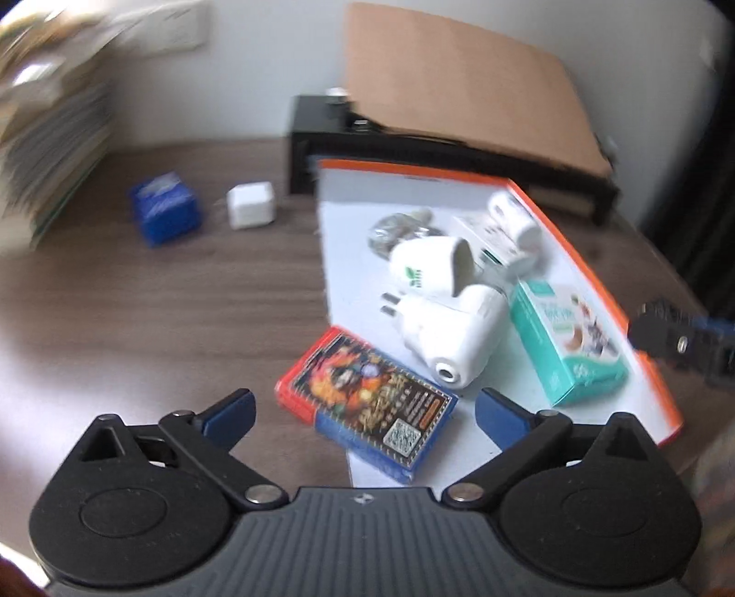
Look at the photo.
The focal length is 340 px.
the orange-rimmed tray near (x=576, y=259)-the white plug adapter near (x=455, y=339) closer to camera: The white plug adapter
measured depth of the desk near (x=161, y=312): 22.6 cm
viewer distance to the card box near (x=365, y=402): 17.8 cm
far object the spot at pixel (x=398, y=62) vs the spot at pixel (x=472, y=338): The spot at pixel (x=398, y=62)
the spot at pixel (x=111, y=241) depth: 27.3 cm
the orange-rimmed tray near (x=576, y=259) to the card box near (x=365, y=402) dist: 23.6 cm
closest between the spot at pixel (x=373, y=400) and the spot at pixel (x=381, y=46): The spot at pixel (x=373, y=400)
